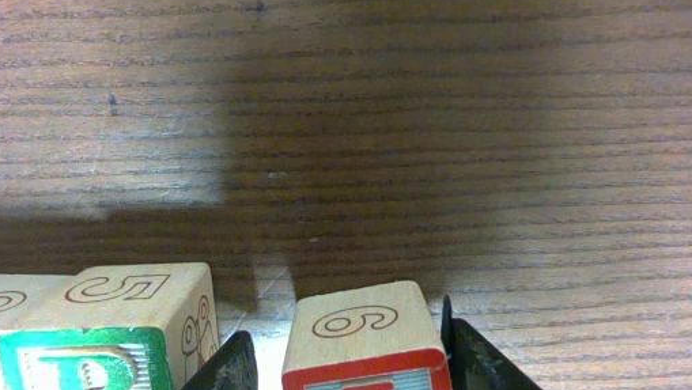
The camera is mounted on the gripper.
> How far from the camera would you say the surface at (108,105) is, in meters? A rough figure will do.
0.10 meters from the camera.
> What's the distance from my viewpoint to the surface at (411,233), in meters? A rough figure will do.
That's 0.10 meters.
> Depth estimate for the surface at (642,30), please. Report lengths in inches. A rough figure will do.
Approximately 4 inches.
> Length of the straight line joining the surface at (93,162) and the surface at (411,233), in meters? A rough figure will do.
Just about 0.07 meters.
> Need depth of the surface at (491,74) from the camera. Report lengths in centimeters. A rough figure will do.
10 centimeters from the camera.
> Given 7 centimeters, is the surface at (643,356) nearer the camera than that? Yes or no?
no
